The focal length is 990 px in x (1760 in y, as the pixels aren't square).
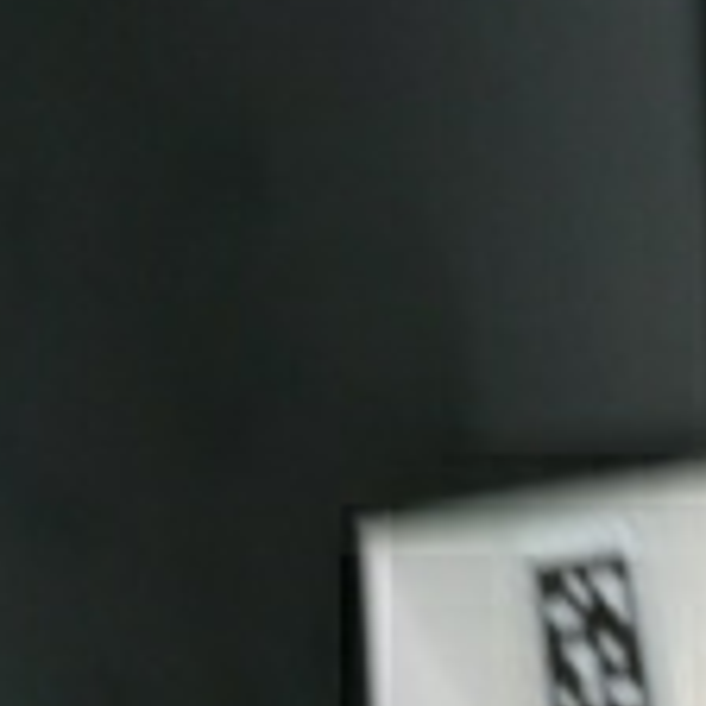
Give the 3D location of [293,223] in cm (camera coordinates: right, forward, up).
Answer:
(-1.2, 20.4, 1.5)

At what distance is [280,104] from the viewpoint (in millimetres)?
201

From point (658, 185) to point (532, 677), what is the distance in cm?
6.3

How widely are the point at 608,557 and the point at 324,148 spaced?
0.076 metres

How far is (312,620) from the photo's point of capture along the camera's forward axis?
0.213 m

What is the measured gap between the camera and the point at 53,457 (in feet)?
0.672

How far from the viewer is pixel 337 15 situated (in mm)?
200

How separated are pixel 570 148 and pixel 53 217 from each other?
10.5cm

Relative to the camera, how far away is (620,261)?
21.0cm

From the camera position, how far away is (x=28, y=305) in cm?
20.1

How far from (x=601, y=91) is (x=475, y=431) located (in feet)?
0.155

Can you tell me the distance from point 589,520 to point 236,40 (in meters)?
0.092

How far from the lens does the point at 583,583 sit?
0.207 metres

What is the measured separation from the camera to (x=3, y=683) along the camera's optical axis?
0.686 feet

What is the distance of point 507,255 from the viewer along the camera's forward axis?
208 millimetres

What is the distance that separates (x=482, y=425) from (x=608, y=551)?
30 millimetres

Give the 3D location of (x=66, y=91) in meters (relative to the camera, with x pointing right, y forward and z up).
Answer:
(-0.056, 0.197, 0.029)

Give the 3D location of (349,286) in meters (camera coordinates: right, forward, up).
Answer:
(-0.001, 0.206, 0.008)
